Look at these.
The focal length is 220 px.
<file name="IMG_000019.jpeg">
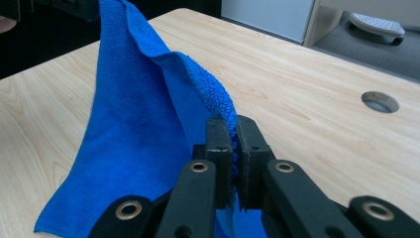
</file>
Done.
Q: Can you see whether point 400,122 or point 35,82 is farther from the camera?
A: point 35,82
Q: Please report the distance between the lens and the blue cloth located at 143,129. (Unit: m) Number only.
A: 0.279
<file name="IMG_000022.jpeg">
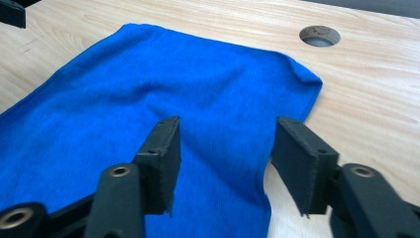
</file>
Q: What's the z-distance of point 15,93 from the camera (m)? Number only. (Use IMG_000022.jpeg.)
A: 0.278
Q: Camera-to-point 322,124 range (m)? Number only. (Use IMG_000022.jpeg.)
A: 0.199
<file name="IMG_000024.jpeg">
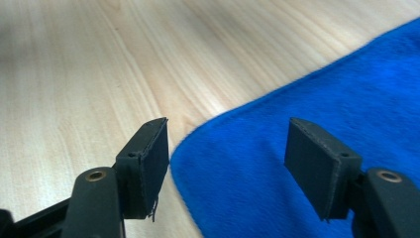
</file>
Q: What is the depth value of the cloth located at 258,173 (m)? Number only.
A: 0.123
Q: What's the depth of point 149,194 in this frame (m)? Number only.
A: 0.073
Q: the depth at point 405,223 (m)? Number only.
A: 0.046
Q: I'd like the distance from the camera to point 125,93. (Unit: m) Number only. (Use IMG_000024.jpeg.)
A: 0.157
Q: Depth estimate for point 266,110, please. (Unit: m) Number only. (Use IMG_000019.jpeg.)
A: 0.325
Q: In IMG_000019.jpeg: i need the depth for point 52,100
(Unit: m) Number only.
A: 0.367
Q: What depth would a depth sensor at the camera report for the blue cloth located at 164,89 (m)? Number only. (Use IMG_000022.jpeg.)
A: 0.247
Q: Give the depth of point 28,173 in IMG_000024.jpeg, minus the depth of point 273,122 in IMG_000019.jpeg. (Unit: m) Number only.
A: -0.175
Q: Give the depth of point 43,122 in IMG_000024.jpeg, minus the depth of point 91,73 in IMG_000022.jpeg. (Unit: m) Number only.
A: -0.131
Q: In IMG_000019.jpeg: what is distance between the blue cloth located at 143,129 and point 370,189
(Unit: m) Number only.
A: 0.272
